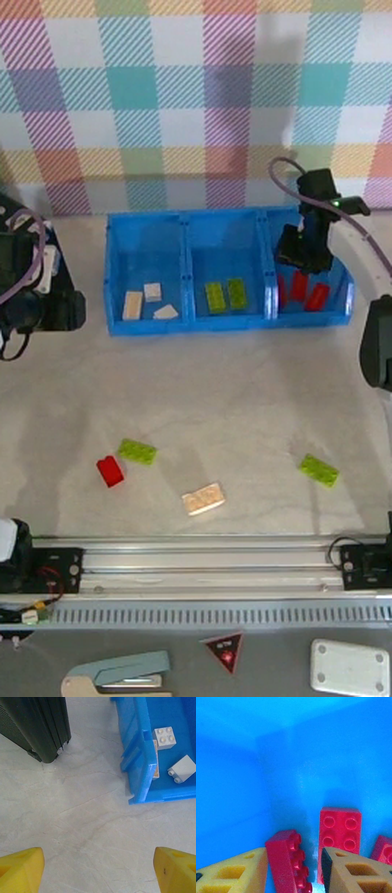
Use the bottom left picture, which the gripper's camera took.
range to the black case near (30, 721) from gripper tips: 13.5 cm
